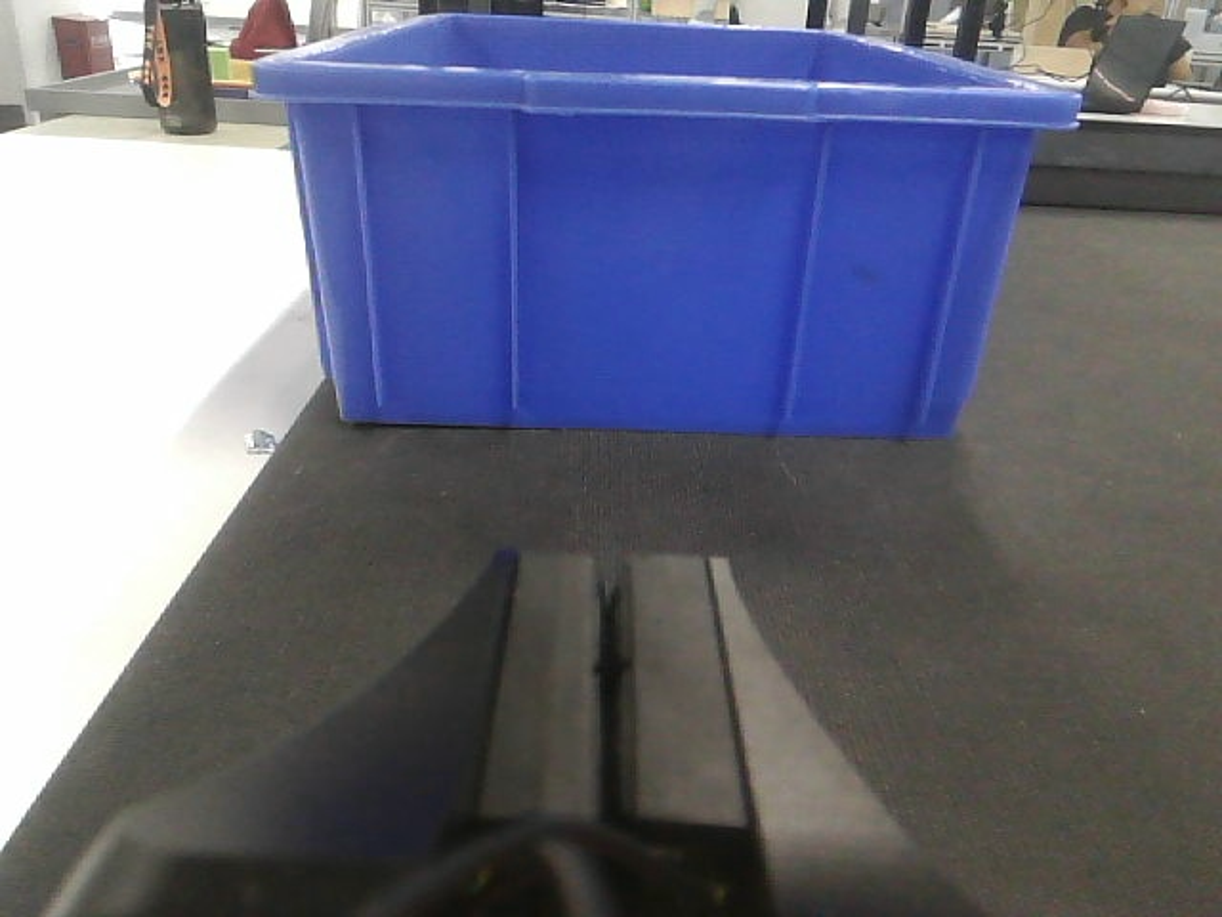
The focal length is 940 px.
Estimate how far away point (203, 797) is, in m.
0.068
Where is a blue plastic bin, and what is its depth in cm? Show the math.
Pixel: (579, 220)
Opposite edges: (304, 215), (1008, 235)
Size in the image = √((1008 - 304)² + (235 - 215)²) = 704 px
Actual size ≈ 32.0 cm
Depth = focal length × actual size / size in the image = 940 × 32.0 / 704 = 42.7 cm
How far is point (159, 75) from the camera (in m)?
1.463
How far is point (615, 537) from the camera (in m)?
0.386
